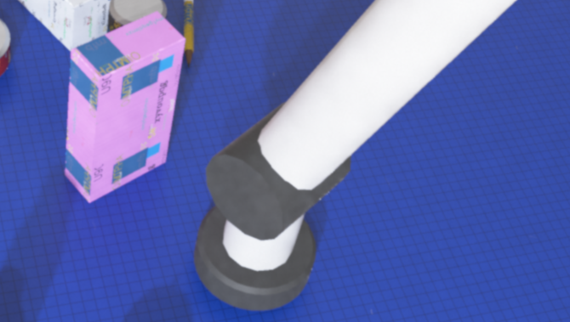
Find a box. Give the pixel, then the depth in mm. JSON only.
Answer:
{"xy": [122, 104], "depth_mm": 944}

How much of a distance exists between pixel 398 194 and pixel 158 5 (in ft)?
0.995

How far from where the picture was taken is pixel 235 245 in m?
0.959

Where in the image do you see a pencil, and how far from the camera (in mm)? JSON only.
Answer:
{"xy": [188, 27], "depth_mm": 1181}

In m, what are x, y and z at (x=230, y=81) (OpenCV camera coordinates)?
(-0.058, -0.083, 1.155)

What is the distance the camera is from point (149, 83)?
95.2 centimetres

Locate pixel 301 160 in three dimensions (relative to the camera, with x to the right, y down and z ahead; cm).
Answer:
(1.3, -0.1, 83.3)

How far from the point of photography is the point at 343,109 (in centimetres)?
76.9

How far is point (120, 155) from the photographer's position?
100.3cm

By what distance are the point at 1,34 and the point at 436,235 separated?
0.473 m

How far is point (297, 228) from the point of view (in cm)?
94.5

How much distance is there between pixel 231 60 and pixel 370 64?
0.466 metres

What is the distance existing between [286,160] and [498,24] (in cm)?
53.9

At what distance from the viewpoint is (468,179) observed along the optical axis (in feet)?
3.711

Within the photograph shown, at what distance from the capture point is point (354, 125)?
0.779 meters

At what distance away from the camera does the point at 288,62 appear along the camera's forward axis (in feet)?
3.902
